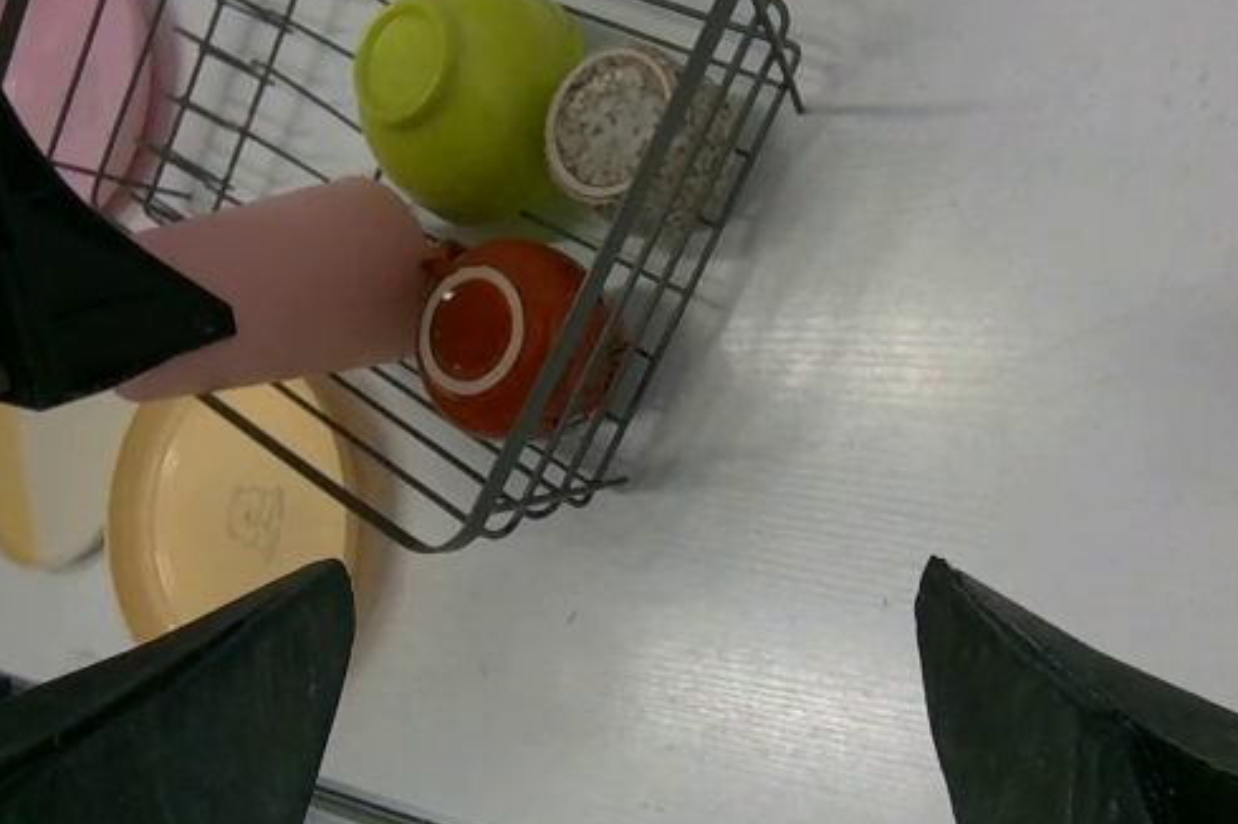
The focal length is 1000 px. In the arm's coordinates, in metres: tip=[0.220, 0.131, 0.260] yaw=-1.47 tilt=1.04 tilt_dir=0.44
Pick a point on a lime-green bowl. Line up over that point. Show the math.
Lime-green bowl: at (461, 66)
Where the gripper would land: (995, 557)
Offset right in the picture: about -0.186 m
Offset up in the picture: about 0.197 m
Picture right, in the arm's axes = (cos(yaw), sin(yaw)) = (cos(-1.47), sin(-1.47)) = (0.101, -0.995)
Picture up, in the arm's axes = (-sin(yaw), cos(yaw)) = (0.995, 0.101)
Move = offset right * picture right + offset up * picture up = -0.186 * (0.101, -0.995) + 0.197 * (0.995, 0.101) = (0.177, 0.205) m
New position = tip + move = (0.220, 0.131) + (0.177, 0.205) = (0.397, 0.336) m
Length of the move = sqrt(0.177^2 + 0.205^2) = 0.271 m
Lined up to begin with (within 0.02 m)? 0.271 >= 0.02, so no
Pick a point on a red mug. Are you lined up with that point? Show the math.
Red mug: at (501, 304)
Where the gripper would land: (995, 557)
Offset right in the picture: about -0.161 m
Offset up in the picture: about 0.096 m
Picture right, in the arm's axes = (cos(yaw), sin(yaw)) = (cos(-1.47), sin(-1.47)) = (0.101, -0.995)
Picture up, in the arm's axes = (-sin(yaw), cos(yaw)) = (0.995, 0.101)
Move = offset right * picture right + offset up * picture up = -0.161 * (0.101, -0.995) + 0.096 * (0.995, 0.101) = (0.079, 0.170) m
New position = tip + move = (0.220, 0.131) + (0.079, 0.170) = (0.299, 0.301) m
Length of the move = sqrt(0.079^2 + 0.170^2) = 0.187 m
Lined up (within 0.02 m)? 0.187 >= 0.02, so no
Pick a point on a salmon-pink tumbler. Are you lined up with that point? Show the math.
Salmon-pink tumbler: at (317, 266)
Where the gripper would land: (995, 557)
Offset right in the picture: about -0.244 m
Offset up in the picture: about 0.118 m
Picture right, in the arm's axes = (cos(yaw), sin(yaw)) = (cos(-1.47), sin(-1.47)) = (0.101, -0.995)
Picture up, in the arm's axes = (-sin(yaw), cos(yaw)) = (0.995, 0.101)
Move = offset right * picture right + offset up * picture up = -0.244 * (0.101, -0.995) + 0.118 * (0.995, 0.101) = (0.093, 0.255) m
New position = tip + move = (0.220, 0.131) + (0.093, 0.255) = (0.313, 0.386) m
Length of the move = sqrt(0.093^2 + 0.255^2) = 0.271 m
Lined up (within 0.02 m)? 0.271 >= 0.02, so no
